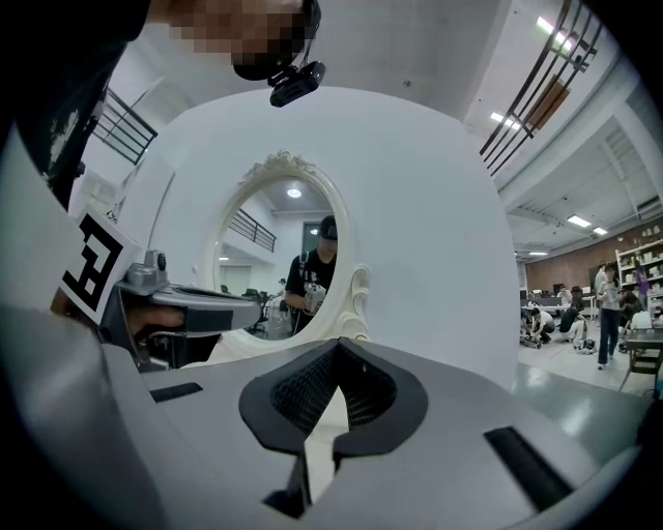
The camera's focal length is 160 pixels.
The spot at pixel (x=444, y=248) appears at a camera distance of 406 mm.
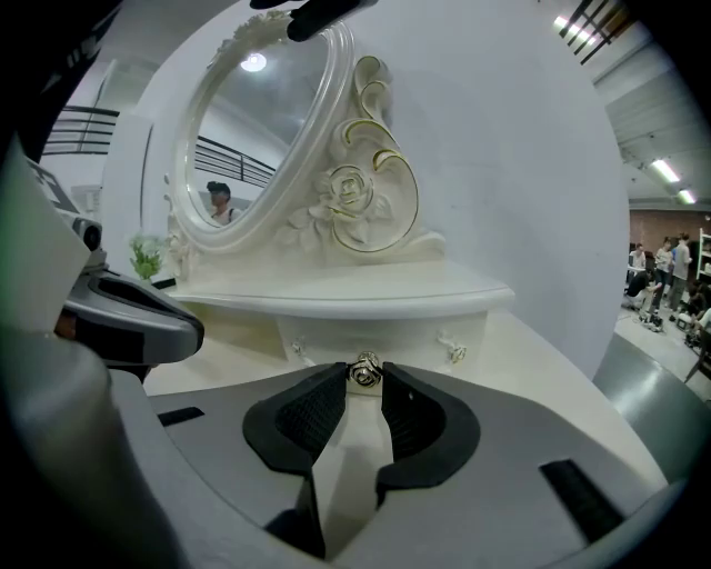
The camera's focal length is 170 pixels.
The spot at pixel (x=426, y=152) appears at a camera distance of 172 mm.
